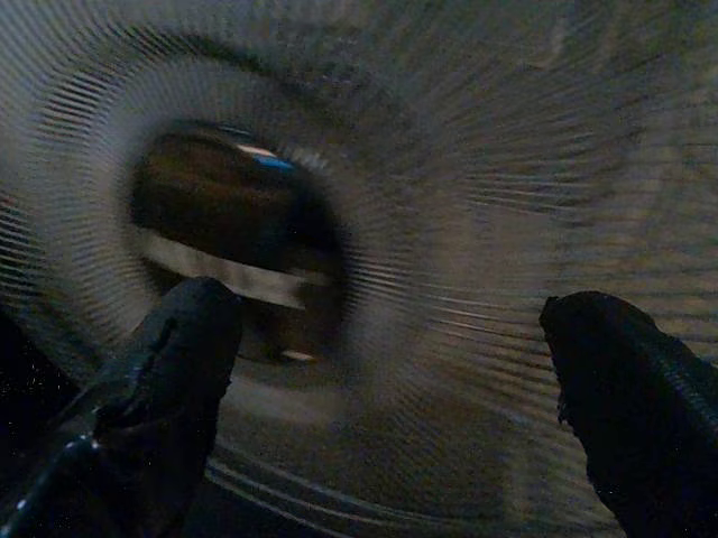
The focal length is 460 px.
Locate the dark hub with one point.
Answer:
[242,242]

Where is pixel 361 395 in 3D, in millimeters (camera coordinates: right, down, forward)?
(1, 53, 182)

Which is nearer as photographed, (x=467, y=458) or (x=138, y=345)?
(x=138, y=345)

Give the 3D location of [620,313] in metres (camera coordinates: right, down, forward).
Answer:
(0.045, 0.009, 0.079)

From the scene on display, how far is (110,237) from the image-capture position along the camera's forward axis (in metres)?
0.20

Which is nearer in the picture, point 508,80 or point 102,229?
point 508,80

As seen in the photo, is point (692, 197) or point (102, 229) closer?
point (692, 197)

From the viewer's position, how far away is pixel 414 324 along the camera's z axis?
0.15 meters

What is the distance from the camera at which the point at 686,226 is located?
0.342 ft

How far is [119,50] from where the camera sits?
0.489 ft

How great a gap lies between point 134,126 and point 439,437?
0.529ft

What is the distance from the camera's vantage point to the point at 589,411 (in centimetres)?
8.4

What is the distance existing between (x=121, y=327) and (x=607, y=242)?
0.694 ft

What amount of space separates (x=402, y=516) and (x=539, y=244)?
0.474ft

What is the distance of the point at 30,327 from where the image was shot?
247 mm

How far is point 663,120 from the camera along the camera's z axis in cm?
9.7

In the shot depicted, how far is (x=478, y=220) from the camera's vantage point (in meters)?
0.13

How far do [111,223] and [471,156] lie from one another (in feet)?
0.51
